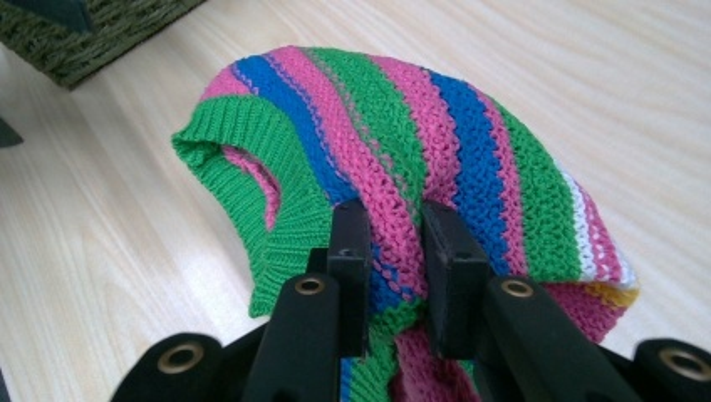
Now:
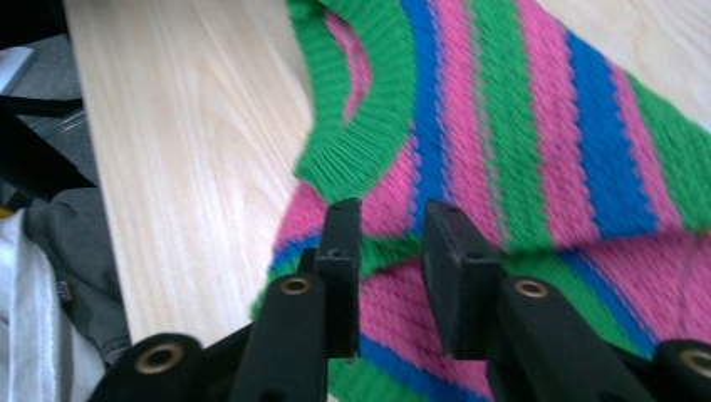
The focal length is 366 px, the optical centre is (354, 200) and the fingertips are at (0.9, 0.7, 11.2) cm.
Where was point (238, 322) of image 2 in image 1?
out of view
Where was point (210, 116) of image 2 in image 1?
[98, 280]
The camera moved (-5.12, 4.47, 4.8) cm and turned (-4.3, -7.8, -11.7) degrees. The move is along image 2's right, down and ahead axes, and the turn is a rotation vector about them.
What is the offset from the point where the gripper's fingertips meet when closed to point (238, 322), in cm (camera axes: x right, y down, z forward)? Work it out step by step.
Match in image 1: out of view, so can't triangulate
Depth by eye ≈ 14.1 cm
Right of the camera = (x - centre x) · depth / focal length = (238 - 354) · 14.1 / 366 = -4.5 cm
Down from the camera = (y - centre y) · depth / focal length = (322 - 200) · 14.1 / 366 = 4.7 cm
Offset = (right, down, depth) - fingertips = (-4.5, 4.7, 14.1) - (0.9, 0.7, 11.2) = (-5.4, 4.0, 2.9) cm
Would closing now pinch that exact spot? no
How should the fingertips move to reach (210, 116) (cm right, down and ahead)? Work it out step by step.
Match in image 1: (98, 280)
Lens distortion: small
Corrected for the turn = (98, 280) rotated by (4.3, 7.8, 11.7) degrees = (161, 203)
Shift in y = 203 - 116 = 87 px
Pixels from centre = 203 - 200 = 3 px
Depth = (focal length · move down - pixels from centre · move ahead) / shift = (366 · 4.47 - 3 · 4.8) / 87 = (1636.02 - 14.4) / 87 = 1621.62 / 87 = 18.6 cm
Right of the camera = (x - centre x) · depth / focal length = (210 - 354) · 18.6 / 366 = -7.3 cm
Down from the camera = (y - centre y) · depth / focal length = (116 - 200) · 18.6 / 366 = -4.3 cm
Offset = (right, down, depth) - fingertips = (-7.3, -4.3, 18.6) - (0.9, 0.7, 11.2) = (-8.2, -5.0, 7.4) cm
Would closing now pinch that exact spot? no
